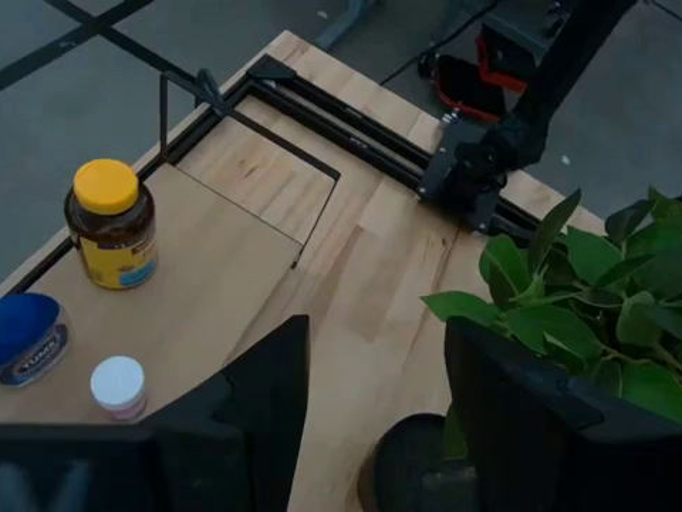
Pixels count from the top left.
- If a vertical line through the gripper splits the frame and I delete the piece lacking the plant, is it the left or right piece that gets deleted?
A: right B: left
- B: left
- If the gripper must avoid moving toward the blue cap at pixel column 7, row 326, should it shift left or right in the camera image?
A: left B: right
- B: right
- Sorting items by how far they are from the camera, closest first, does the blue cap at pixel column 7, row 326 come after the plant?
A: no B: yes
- B: yes
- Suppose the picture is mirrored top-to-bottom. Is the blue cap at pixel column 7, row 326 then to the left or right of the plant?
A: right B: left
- B: left
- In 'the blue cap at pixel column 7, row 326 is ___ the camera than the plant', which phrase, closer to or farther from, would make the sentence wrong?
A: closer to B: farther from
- A: closer to
